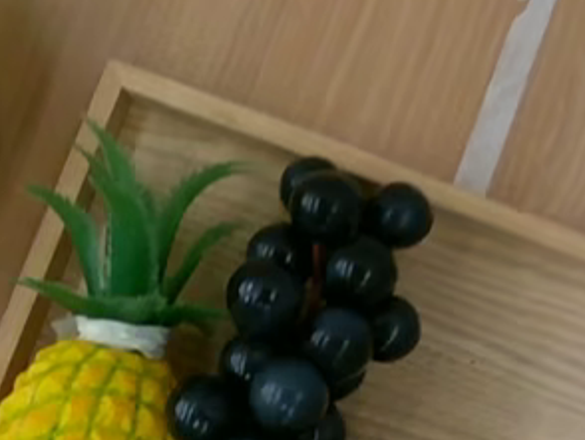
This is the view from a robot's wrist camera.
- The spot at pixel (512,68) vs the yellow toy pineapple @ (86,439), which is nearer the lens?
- the yellow toy pineapple @ (86,439)
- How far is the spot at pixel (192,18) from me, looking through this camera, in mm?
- 293 millimetres
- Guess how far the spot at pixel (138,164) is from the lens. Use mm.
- 276 millimetres
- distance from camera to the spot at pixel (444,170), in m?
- 0.277 metres
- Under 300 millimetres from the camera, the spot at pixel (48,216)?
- yes
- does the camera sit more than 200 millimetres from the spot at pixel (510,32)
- yes
